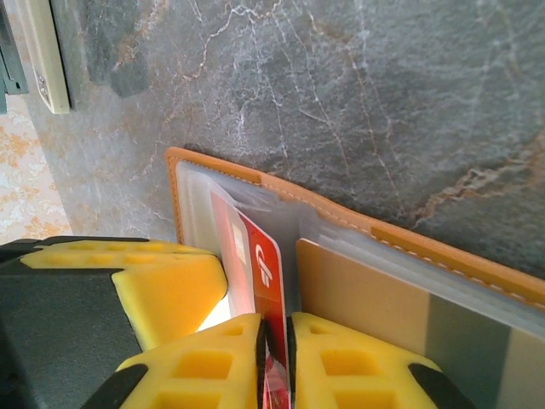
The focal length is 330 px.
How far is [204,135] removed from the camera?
0.123m

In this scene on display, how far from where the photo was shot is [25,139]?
1.594 ft

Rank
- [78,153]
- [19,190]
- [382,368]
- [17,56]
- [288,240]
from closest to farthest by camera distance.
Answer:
[382,368] < [288,240] < [17,56] < [78,153] < [19,190]

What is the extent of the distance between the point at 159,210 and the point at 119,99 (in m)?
0.063

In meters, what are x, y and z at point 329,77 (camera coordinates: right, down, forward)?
(0.012, -0.028, 0.075)

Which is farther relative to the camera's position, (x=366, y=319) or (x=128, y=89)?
(x=128, y=89)

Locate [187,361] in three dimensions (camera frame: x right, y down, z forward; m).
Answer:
(-0.018, 0.033, 0.069)

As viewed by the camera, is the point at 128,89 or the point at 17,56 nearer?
the point at 128,89

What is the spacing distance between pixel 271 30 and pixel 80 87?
7.58 inches

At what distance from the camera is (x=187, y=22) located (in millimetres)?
109

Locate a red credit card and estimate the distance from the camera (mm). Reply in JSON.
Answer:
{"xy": [266, 265], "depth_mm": 84}

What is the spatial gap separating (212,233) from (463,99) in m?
0.094

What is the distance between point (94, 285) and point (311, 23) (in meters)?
0.089

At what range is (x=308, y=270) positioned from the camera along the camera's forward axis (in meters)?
0.083

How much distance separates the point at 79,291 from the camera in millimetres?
93

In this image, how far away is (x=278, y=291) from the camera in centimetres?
8.0

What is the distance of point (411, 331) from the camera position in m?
0.066

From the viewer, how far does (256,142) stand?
0.335 feet
